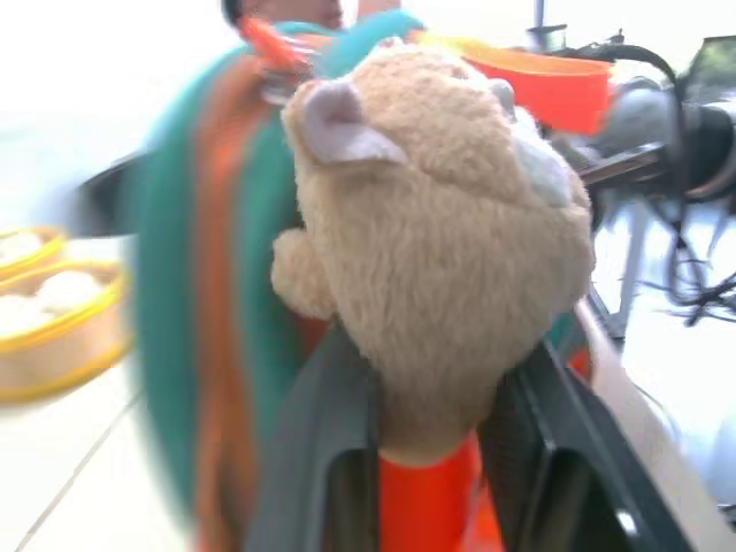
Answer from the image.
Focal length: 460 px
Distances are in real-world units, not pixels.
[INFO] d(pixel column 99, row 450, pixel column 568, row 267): 0.34 metres
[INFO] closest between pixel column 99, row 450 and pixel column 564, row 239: pixel column 564, row 239
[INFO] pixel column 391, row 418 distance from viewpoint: 0.07 metres
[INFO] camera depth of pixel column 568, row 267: 0.07 metres
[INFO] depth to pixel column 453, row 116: 0.07 metres
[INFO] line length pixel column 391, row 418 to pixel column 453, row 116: 0.05 metres
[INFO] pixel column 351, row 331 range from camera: 0.07 metres
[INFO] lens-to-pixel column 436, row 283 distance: 0.06 metres
